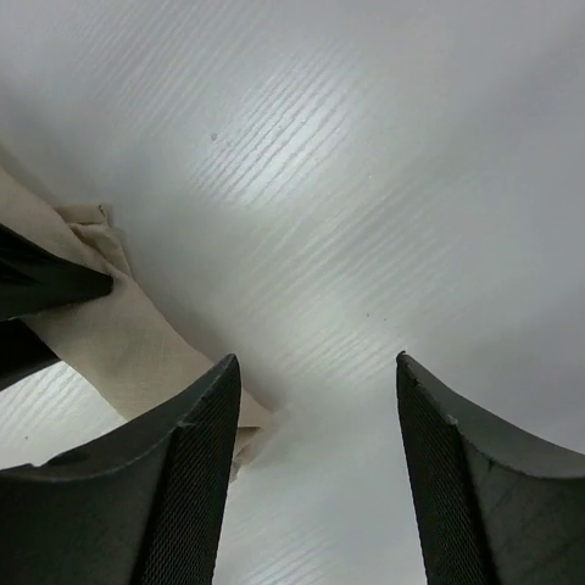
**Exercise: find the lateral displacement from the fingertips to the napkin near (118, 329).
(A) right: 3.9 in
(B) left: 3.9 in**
B

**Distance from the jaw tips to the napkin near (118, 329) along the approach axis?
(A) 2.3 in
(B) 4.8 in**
A

